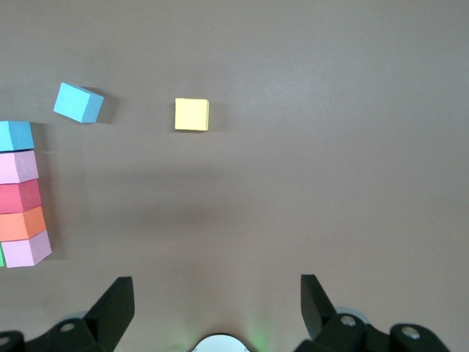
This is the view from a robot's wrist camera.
Query: Would it be wrong to deny that the pink block at pixel <26, 252> is to the left of the yellow block at pixel <191, 110>, from the camera's perspective?
Result: yes
Query: Is the blue block at pixel <77, 103> farther from the left or right edge of the photo?
Result: right
Query: Suppose the blue block at pixel <77, 103> slid a tiny bit left within the picture. Would its on-screen distance from the yellow block at pixel <191, 110> grow?
Result: yes
